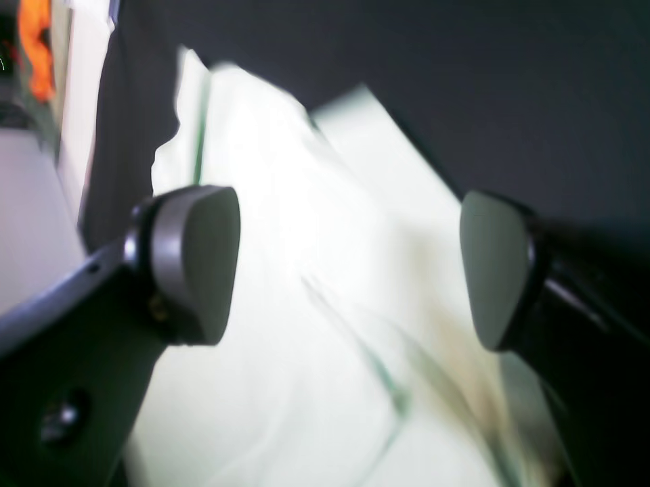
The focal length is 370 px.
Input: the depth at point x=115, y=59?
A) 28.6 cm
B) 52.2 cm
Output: B
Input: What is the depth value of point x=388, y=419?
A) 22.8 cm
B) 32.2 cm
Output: A
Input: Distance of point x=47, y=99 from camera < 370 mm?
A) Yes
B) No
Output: B
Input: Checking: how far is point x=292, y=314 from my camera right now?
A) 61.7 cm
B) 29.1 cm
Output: B
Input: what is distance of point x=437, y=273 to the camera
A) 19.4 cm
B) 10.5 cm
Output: A
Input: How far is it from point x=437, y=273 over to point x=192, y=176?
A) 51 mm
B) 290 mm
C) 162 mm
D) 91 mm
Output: B
